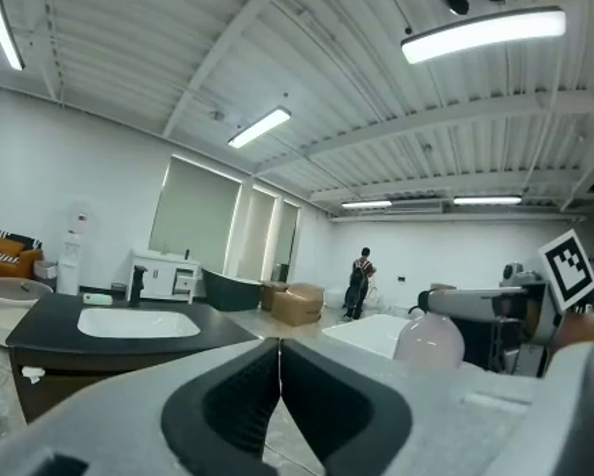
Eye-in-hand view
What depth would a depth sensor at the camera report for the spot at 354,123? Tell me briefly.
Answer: 2.44 meters from the camera.
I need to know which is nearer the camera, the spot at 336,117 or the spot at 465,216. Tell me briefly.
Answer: The spot at 336,117 is closer.
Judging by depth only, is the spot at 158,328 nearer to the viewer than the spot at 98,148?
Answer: Yes.
